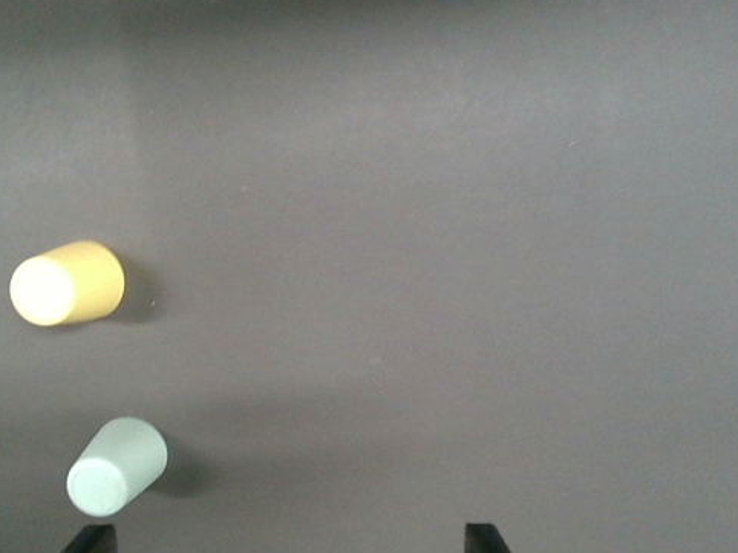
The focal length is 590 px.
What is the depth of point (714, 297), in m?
0.547
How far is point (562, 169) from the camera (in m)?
0.531
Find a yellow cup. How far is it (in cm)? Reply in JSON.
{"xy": [71, 284], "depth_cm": 49.6}
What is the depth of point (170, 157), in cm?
54.7
